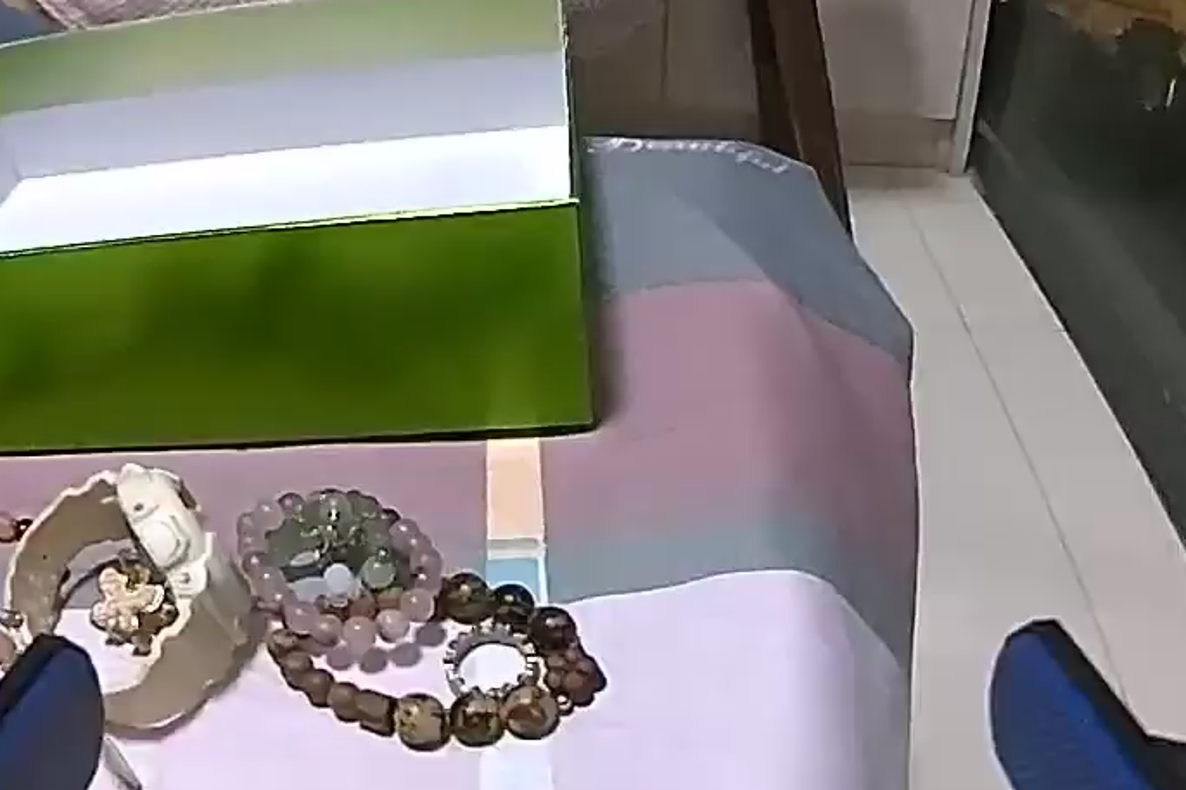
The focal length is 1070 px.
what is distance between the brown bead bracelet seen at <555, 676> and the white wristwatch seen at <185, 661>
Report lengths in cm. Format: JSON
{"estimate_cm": 8.4}
